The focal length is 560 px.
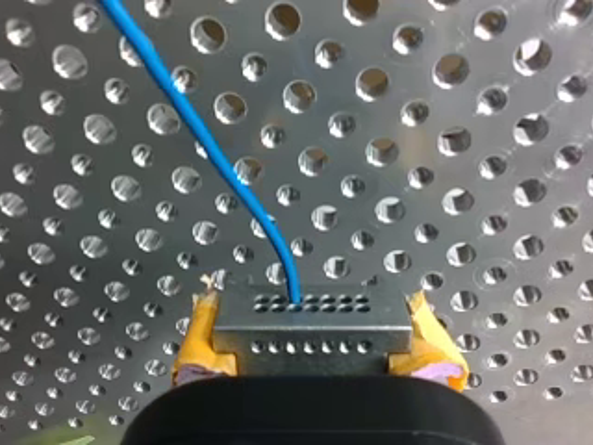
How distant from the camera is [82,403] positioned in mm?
247

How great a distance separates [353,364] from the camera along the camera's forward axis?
116 mm

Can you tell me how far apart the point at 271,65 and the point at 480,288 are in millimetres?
100

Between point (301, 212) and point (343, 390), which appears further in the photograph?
point (301, 212)

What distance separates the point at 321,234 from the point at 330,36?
0.205 feet

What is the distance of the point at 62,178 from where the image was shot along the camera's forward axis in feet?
0.583

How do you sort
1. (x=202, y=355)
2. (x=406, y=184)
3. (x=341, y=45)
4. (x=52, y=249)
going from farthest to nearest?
(x=52, y=249) > (x=406, y=184) > (x=341, y=45) > (x=202, y=355)

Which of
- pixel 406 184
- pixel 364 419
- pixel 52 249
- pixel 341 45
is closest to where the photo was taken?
pixel 364 419

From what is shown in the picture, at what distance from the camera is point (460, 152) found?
15.9cm

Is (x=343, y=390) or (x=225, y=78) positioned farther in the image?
(x=225, y=78)

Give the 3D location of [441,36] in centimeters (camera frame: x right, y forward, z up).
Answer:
(3.7, 14.2, 4.7)

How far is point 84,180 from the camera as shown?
17.7cm

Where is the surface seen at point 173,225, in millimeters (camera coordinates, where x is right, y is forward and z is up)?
(-40, 184, -1)

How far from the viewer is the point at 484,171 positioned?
163 mm

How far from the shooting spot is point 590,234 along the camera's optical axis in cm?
17.2

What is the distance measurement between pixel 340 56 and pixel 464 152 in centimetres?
4.5

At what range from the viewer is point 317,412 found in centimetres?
7.8

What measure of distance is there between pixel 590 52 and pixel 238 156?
9.7 centimetres

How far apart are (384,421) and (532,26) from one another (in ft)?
0.356

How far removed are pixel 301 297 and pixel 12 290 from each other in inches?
5.29

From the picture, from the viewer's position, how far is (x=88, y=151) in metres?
0.171

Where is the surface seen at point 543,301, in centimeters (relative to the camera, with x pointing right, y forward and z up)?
(8.3, 18.6, -2.6)

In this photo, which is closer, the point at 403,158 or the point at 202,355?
the point at 202,355
